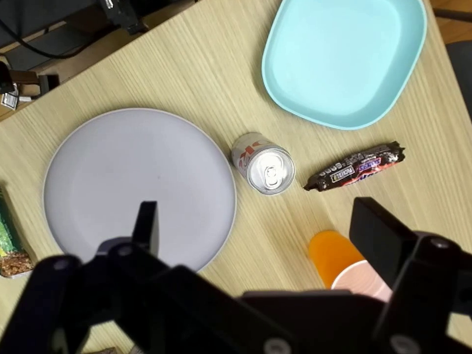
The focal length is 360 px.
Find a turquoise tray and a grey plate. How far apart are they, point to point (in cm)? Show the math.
Turquoise tray: at (342, 63), depth ≈ 46.9 cm
Grey plate: at (140, 172), depth ≈ 49.4 cm
Gap in the image plane ≈ 30.3 cm
Depth gap = 49.4 − 46.9 = 2.5 cm
Straight-line distance = √(gap in the image plane² + depth gap²) = √(30.3² + 2.5²) = 30.4 cm
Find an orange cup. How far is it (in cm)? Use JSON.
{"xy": [332, 255], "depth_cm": 46.8}
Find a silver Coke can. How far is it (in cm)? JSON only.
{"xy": [263, 164], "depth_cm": 39.5}
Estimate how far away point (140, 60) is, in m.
0.459
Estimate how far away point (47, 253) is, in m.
0.523
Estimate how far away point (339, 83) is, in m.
0.476
